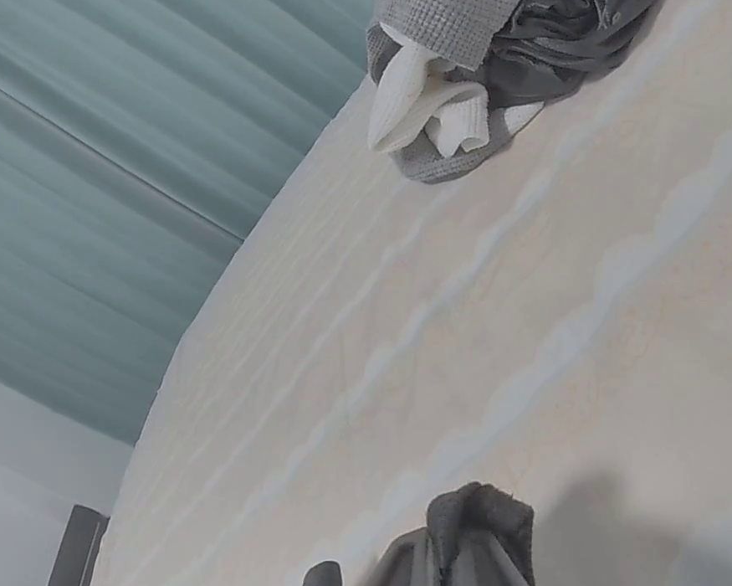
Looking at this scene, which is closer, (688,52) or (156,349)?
(688,52)

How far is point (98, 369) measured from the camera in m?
2.076

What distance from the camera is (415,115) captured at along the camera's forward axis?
0.796 feet

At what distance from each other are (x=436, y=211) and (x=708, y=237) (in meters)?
0.173

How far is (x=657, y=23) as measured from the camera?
164 millimetres

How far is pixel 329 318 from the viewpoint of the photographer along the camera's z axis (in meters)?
0.322

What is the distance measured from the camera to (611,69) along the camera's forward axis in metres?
0.178

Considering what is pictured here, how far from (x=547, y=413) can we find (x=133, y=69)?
1.690m

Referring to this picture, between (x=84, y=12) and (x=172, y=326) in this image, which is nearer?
(x=84, y=12)

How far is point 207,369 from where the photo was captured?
2.254 feet

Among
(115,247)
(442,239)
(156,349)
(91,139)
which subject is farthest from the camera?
(156,349)

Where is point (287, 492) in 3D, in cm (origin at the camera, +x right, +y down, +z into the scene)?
(-4.8, 11.5, 23.8)

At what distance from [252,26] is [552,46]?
55.69 inches

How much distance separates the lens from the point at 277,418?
1.010 ft

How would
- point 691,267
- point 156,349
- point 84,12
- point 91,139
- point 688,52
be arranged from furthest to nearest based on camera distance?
point 156,349 > point 91,139 > point 84,12 > point 688,52 > point 691,267

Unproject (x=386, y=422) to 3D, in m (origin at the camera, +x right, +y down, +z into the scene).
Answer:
(0.008, 0.058, 0.191)

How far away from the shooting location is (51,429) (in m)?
2.097

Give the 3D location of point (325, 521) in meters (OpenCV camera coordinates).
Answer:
(-0.022, 0.107, 0.191)

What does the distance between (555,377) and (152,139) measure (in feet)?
5.534

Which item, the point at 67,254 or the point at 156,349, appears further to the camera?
the point at 156,349

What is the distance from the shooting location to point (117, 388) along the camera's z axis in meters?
2.167

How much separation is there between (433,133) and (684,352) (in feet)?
0.674

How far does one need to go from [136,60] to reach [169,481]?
138.9 centimetres
